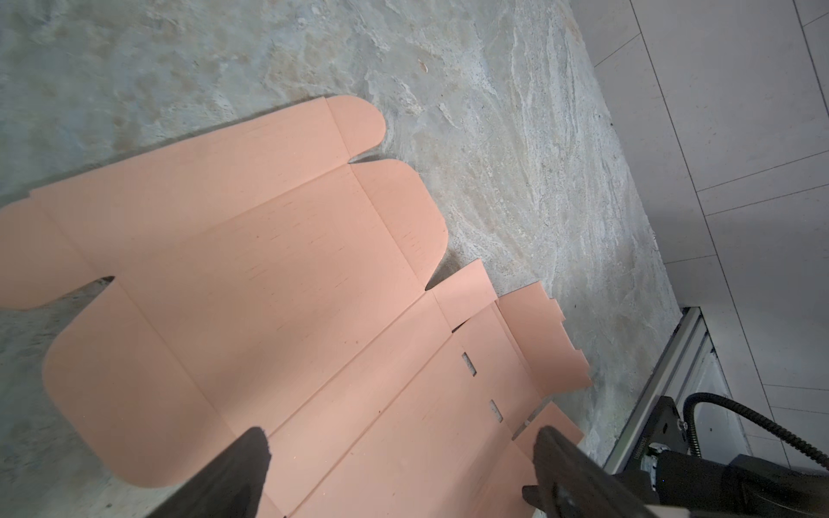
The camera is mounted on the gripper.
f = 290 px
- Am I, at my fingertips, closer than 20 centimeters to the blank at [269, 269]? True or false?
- true
